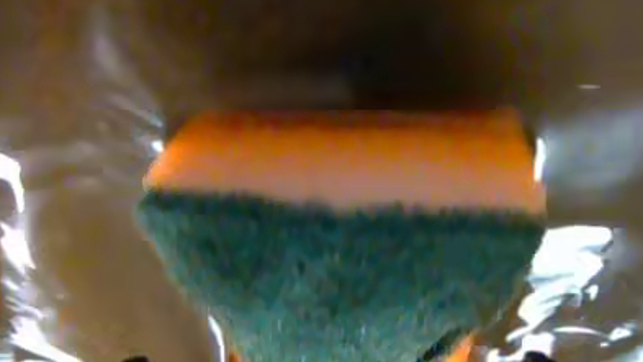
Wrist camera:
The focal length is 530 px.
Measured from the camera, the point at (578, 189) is 9.3cm away.
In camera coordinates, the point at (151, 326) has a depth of 12.1cm.
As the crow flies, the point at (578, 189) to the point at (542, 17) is 3.1cm.
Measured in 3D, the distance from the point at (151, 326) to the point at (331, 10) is 8.1cm.
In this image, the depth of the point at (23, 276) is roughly 12.0cm.
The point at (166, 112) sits 9.7cm from the camera.
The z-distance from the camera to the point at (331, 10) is 8.5cm.
